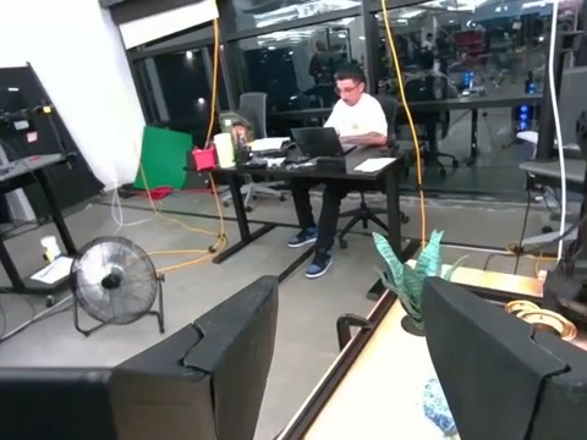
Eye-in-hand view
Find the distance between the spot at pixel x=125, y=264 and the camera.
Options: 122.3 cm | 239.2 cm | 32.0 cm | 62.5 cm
239.2 cm

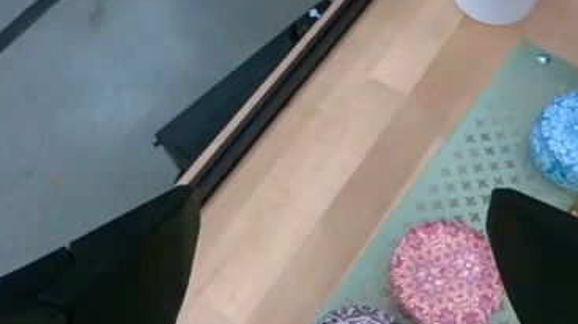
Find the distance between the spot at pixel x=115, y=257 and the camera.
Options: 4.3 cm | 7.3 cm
7.3 cm

